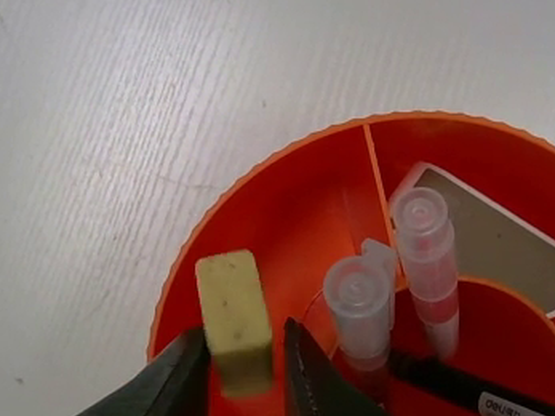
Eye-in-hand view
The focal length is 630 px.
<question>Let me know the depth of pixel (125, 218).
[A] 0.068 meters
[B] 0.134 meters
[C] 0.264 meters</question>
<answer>[C] 0.264 meters</answer>
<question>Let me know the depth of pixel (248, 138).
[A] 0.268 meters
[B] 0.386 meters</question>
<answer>[A] 0.268 meters</answer>
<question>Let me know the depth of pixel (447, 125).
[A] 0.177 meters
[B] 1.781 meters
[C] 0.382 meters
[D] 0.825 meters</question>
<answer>[A] 0.177 meters</answer>
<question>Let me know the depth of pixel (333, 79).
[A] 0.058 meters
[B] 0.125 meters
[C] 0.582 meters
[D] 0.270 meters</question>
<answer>[D] 0.270 meters</answer>
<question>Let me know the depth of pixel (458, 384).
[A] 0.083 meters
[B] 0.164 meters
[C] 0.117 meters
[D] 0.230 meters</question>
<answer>[B] 0.164 meters</answer>
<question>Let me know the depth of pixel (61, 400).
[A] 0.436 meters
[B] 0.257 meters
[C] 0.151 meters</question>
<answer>[B] 0.257 meters</answer>
